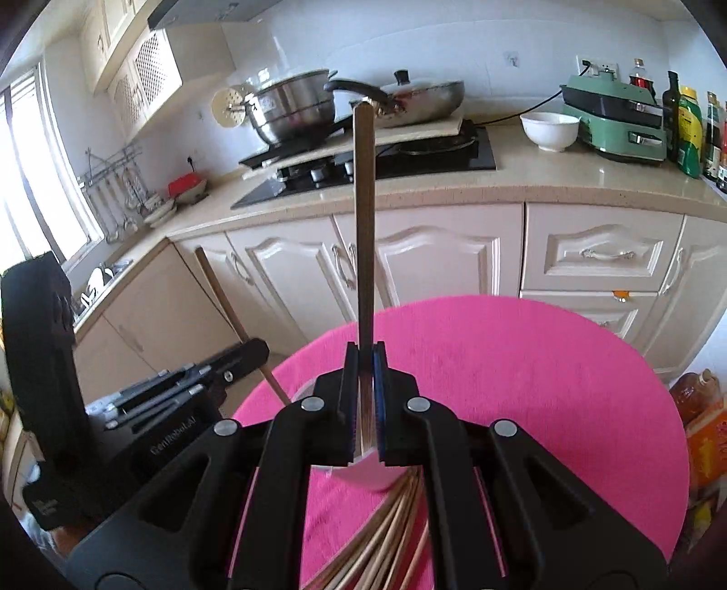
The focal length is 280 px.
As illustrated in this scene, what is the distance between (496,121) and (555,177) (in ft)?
1.550

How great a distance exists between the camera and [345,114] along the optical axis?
91.3cm

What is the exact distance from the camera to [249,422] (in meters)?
0.296

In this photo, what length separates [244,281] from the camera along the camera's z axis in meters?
0.911

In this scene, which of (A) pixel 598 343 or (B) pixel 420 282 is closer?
(A) pixel 598 343

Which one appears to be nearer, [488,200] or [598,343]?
[598,343]

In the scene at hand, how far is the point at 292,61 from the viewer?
0.826 m

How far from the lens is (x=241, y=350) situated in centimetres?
14.9

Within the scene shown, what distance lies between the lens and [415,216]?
20.55 inches

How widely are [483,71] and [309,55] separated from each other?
2.084 ft

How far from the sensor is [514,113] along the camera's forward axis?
720 mm

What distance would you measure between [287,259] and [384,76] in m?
0.713

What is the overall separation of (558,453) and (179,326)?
4.066ft

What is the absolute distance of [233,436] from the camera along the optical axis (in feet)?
0.206

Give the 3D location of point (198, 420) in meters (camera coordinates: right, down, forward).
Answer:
(-0.063, 0.053, 0.082)

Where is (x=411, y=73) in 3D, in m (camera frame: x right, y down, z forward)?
(0.155, -0.701, 0.755)

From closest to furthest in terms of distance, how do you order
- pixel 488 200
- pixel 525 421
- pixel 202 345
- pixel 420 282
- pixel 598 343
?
pixel 525 421, pixel 598 343, pixel 488 200, pixel 420 282, pixel 202 345
